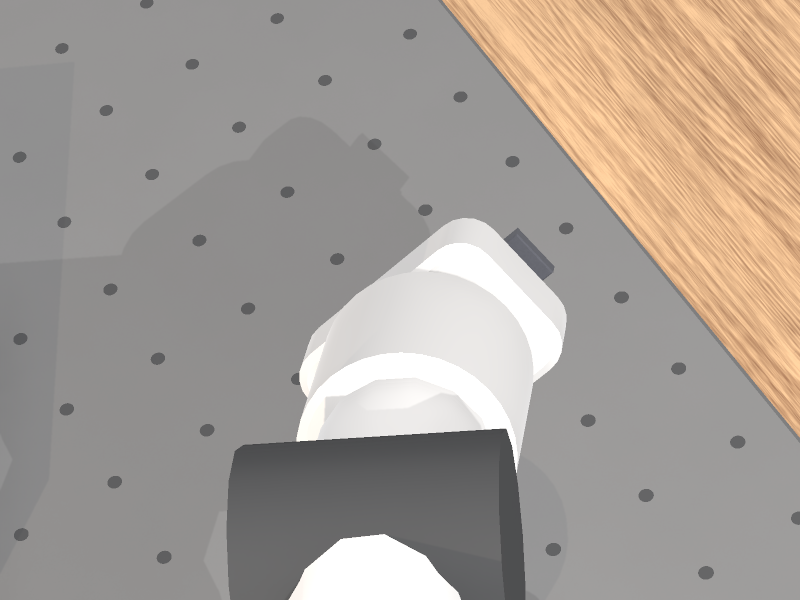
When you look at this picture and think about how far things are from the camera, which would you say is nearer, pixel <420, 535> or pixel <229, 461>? pixel <420, 535>
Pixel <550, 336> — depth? approx. 1.21 metres
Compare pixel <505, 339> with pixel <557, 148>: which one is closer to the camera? pixel <505, 339>
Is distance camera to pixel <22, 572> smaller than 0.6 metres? no
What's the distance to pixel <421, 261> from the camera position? approx. 1.21 metres
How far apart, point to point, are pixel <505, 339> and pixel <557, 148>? approx. 0.27 metres
